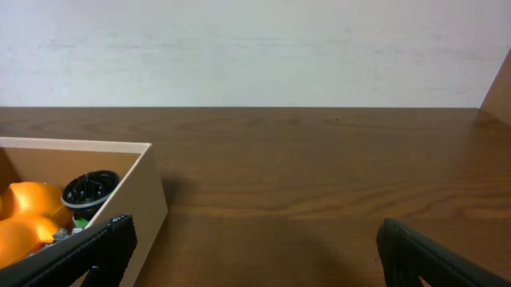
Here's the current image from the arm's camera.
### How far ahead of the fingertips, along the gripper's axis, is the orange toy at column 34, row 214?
0.122 meters.

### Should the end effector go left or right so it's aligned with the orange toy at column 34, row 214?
Left.

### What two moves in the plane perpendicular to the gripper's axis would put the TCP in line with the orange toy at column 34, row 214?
0.211 meters to the left; 0.094 meters down.

